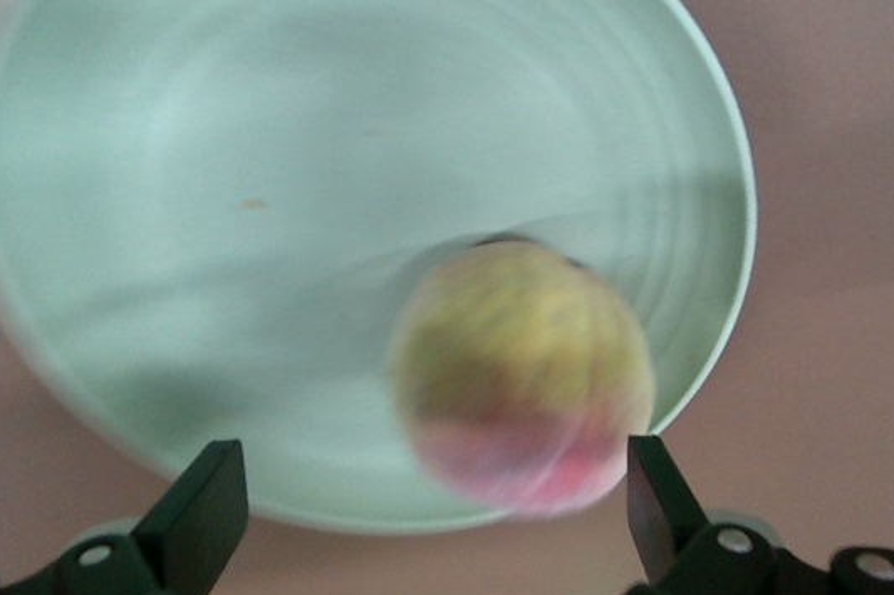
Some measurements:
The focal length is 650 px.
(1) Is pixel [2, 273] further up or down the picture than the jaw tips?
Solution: Up.
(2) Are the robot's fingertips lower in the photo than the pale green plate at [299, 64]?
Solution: Yes.
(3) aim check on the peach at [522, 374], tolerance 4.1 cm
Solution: Yes.
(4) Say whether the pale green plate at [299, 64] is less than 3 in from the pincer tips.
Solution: No.
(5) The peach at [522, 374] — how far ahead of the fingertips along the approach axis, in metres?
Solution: 0.006 m.
